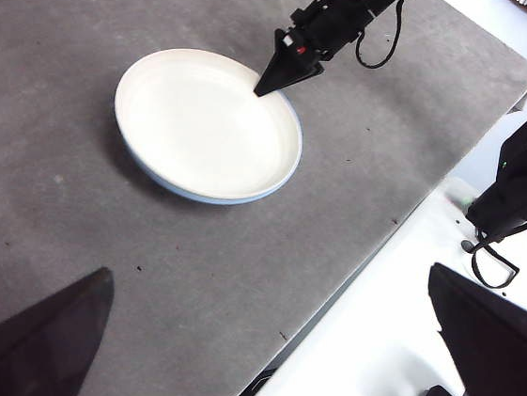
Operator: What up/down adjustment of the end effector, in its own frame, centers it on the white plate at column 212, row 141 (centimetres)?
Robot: 7.2 centimetres down
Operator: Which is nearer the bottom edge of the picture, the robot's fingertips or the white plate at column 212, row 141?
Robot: the robot's fingertips
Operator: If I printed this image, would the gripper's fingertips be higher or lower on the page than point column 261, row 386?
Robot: higher
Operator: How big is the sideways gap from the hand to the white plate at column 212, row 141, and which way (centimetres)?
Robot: 7.4 centimetres to the left
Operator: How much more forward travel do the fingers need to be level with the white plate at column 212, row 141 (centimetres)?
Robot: 39.0 centimetres
